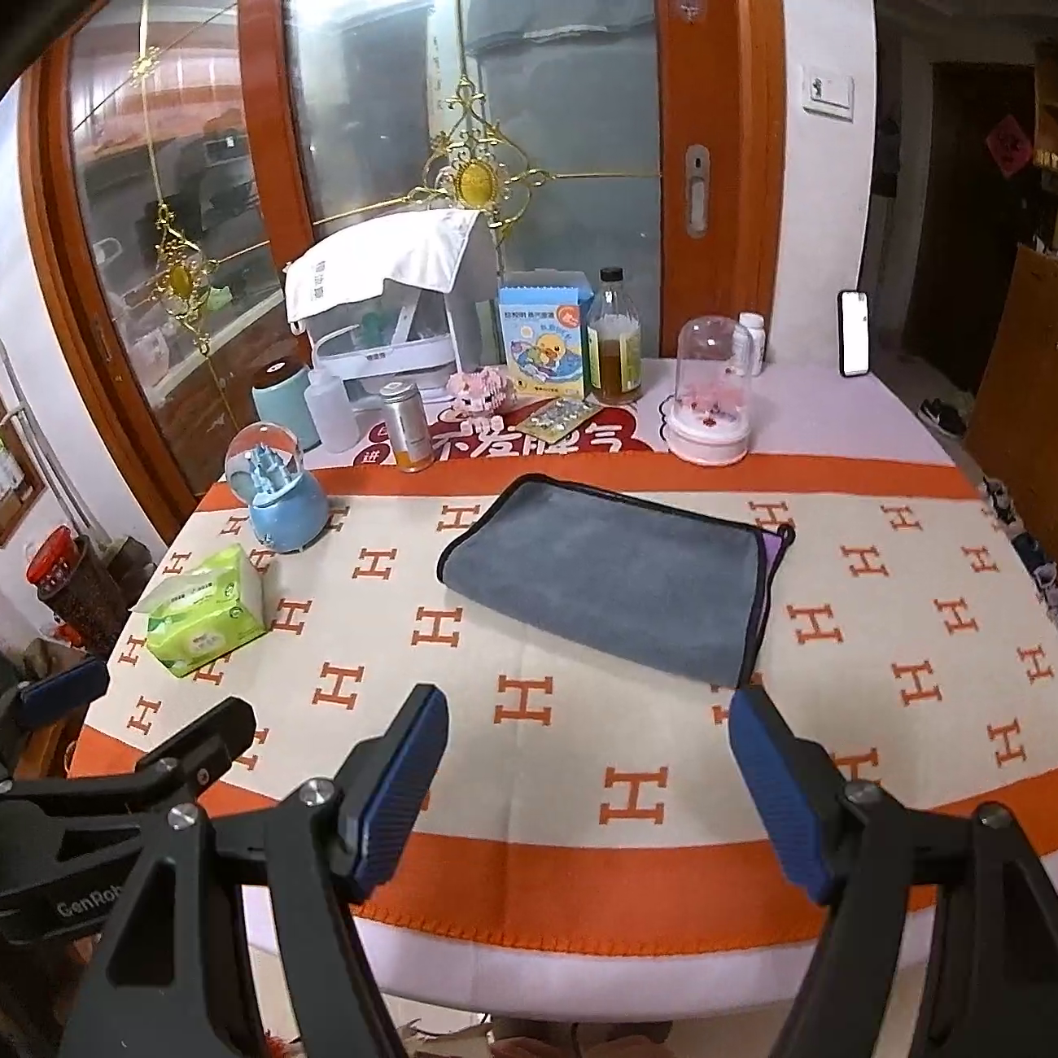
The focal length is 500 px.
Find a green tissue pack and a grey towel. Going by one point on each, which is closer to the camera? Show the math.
Green tissue pack: pixel (203, 611), depth ≈ 39.2 cm
Grey towel: pixel (669, 589), depth ≈ 44.9 cm
Comparison: 39.2 < 44.9
Closer to the camera: green tissue pack
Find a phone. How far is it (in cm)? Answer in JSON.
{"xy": [854, 336], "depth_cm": 74.1}
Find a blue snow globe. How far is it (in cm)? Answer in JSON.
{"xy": [267, 475], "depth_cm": 47.9}
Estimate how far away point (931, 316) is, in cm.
236.2
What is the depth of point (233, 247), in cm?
67.7
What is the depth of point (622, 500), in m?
0.55
